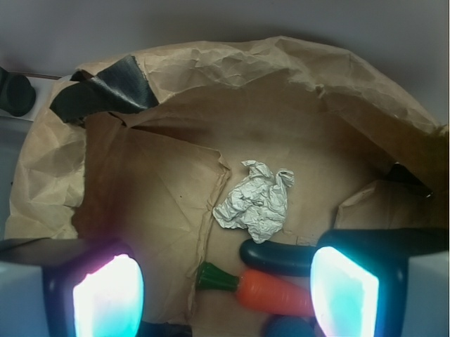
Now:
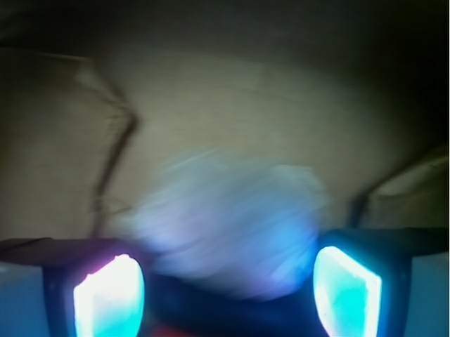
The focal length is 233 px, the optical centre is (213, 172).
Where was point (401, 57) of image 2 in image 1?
[351, 144]
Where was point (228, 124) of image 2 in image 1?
[272, 175]
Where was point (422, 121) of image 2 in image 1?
[364, 171]
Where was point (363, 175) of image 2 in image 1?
[336, 198]
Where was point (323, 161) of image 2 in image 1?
[317, 192]
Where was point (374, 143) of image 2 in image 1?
[340, 182]
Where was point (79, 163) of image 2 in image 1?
[204, 195]
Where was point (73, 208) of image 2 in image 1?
[200, 217]
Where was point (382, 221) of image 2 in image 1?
[346, 219]
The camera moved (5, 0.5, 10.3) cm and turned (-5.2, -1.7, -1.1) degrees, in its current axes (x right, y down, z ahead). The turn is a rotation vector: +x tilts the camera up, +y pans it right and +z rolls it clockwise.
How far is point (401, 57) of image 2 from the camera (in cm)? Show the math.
Match in image 1: (351, 144)
Lens distortion: too large to triangulate
Depth ≈ 7.9 cm
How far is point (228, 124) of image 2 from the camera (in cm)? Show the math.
Match in image 1: (272, 175)
Lens distortion: small
With the camera's turn undone = (272, 175) rotated by (5.2, 1.7, 1.1) degrees = (280, 155)
Shift in x = 280 - 228 = 52 px
Pixels from centre = 280 - 213 = 67 px
Depth = (focal length · move right - pixels from centre · move ahead) / shift = (233 · 5 - 67 · 10.3) / 52 = (1165 - 690.1) / 52 = 474.9 / 52 = 9.1 cm
